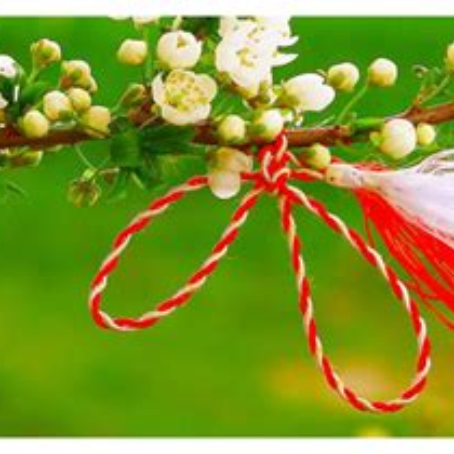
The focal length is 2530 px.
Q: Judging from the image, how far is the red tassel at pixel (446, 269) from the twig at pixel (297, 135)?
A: Roughly 6.0 cm.
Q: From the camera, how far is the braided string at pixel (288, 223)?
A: I'd estimate 64.7 cm.
